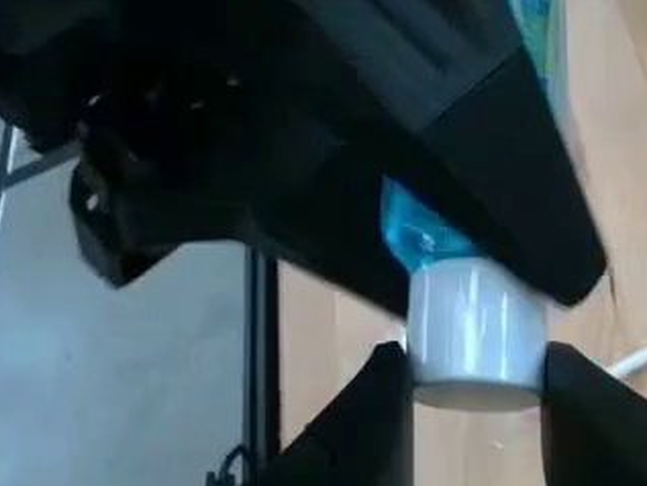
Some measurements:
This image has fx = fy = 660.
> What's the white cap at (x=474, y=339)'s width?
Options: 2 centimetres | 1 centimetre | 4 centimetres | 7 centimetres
2 centimetres
